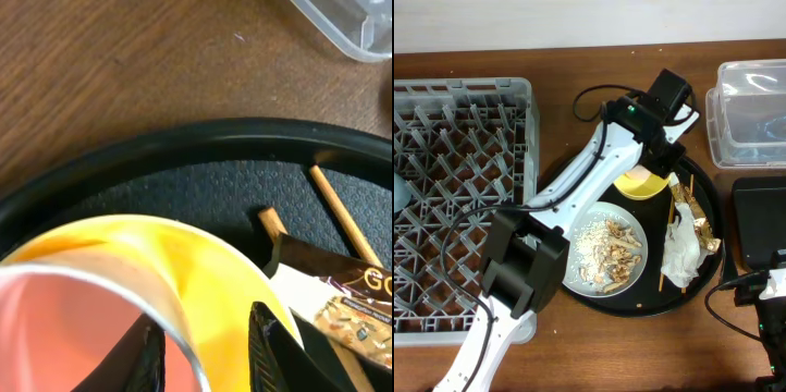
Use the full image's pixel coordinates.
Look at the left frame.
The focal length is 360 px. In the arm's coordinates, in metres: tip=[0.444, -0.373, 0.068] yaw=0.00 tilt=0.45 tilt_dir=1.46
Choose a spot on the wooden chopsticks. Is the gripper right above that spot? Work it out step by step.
Wooden chopsticks: at (346, 222)
Where the gripper would land: (201, 282)
Offset right in the image: about 0.068 m
Offset up in the image: about 0.022 m
Image right, in the arm's axes = (cos(yaw), sin(yaw)) = (cos(0.00), sin(0.00)) = (1.000, 0.000)
Image up, in the arm's axes = (-sin(yaw), cos(yaw)) = (0.000, 1.000)
Move = offset right * image right + offset up * image up = 0.068 * (1.000, 0.000) + 0.022 * (0.000, 1.000) = (0.068, 0.022) m
New position = tip + move = (0.444, -0.373) + (0.068, 0.022) = (0.512, -0.351) m
Length of the move = sqrt(0.068^2 + 0.022^2) = 0.071 m
Lined up (within 0.02 m)? 0.071 >= 0.02, so no
